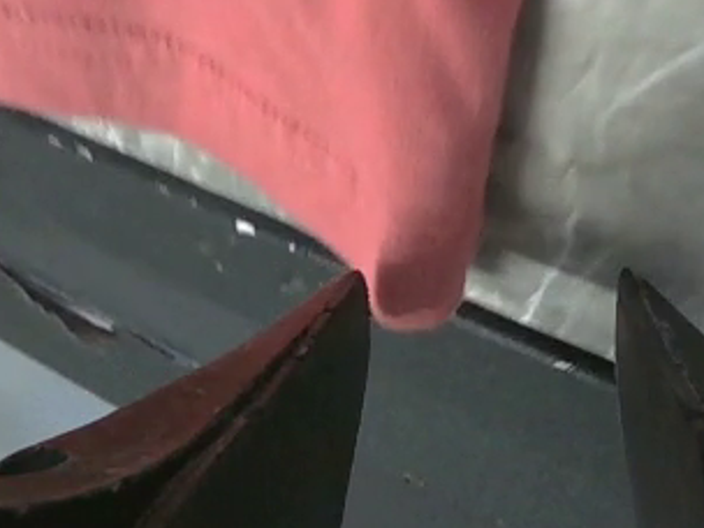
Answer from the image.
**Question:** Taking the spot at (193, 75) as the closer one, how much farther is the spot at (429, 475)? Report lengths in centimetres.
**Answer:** 5

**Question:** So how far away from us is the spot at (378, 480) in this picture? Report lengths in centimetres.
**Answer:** 24

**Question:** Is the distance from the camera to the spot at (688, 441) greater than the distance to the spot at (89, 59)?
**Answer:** no

